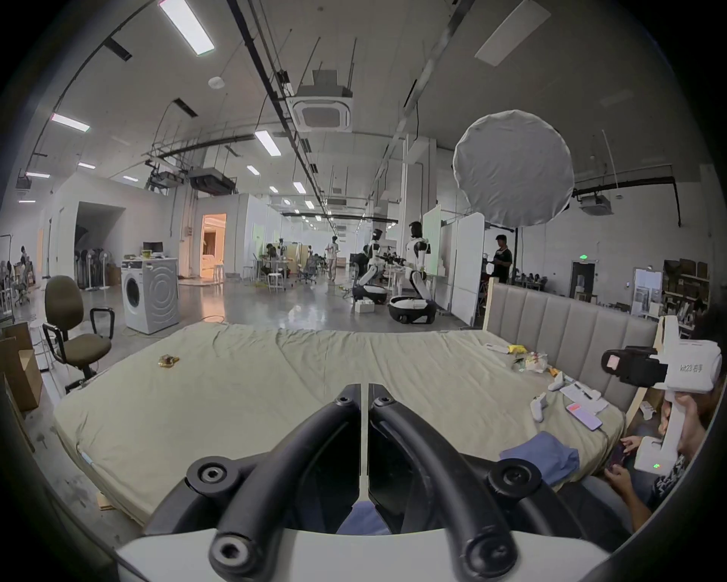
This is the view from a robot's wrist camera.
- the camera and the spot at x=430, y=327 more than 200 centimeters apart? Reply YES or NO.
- YES
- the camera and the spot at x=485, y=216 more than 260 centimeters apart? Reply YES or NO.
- NO
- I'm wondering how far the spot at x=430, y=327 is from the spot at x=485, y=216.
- About 257.5 centimeters, straight-line.
